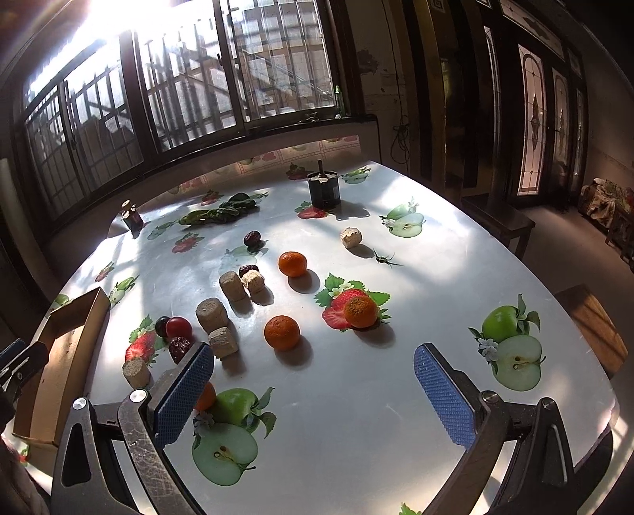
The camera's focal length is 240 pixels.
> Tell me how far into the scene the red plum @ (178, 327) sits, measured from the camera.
23.4 centimetres
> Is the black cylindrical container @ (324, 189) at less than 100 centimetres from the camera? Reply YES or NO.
YES
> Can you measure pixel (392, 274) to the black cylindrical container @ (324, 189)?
23.1 centimetres
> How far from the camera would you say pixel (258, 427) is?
16.4 centimetres
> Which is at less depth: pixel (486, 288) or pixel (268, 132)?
pixel (486, 288)
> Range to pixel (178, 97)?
100.1 centimetres
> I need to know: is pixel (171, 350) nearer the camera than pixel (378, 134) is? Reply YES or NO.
YES
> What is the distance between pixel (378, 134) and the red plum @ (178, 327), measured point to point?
145.5 centimetres
